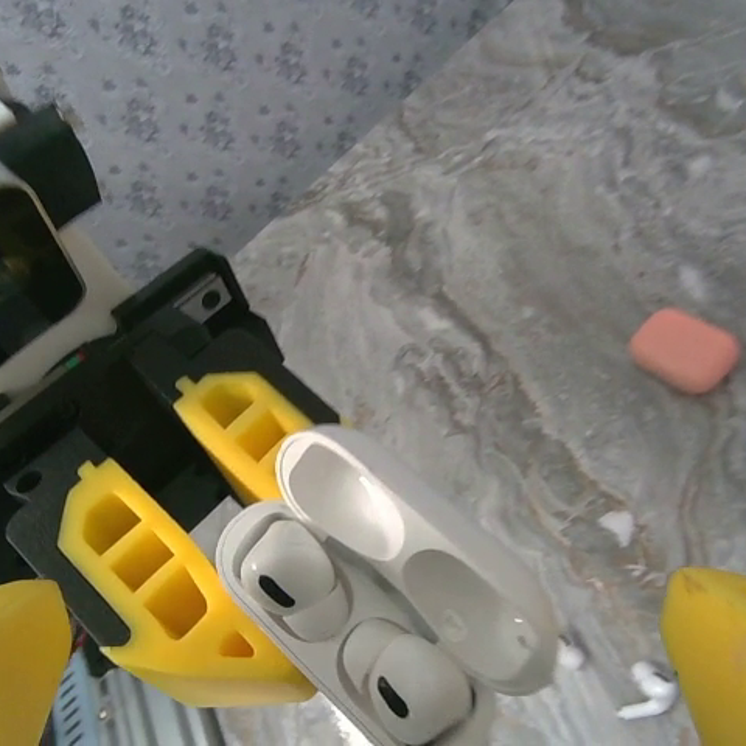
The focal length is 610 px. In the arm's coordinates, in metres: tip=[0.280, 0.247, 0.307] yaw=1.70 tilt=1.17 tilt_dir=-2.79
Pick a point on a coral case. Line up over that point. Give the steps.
Coral case: at (686, 350)
Going straight down, the gripper lands at: (409, 629)
Error right in the image ≈ 0.091 m
Error up in the image ≈ 0.209 m
Image right, in the arm's axes = (cos(yaw), sin(yaw)) = (cos(1.70), sin(1.70)) = (-0.129, 0.992)
Image up, in the arm's axes = (-sin(yaw), cos(yaw)) = (-0.992, -0.129)
Move = error right · image right + error up · image up = 0.091 · (-0.129, 0.992) + 0.209 · (-0.992, -0.129) = (-0.219, 0.063) m
Target = tip + move = (0.280, 0.247) + (-0.219, 0.063) = (0.061, 0.310) m
Length of the move = √((-0.219)² + 0.063²) = 0.228 m
Lined up to begin with (within 0.02 m)? 0.228 ≥ 0.02, so no
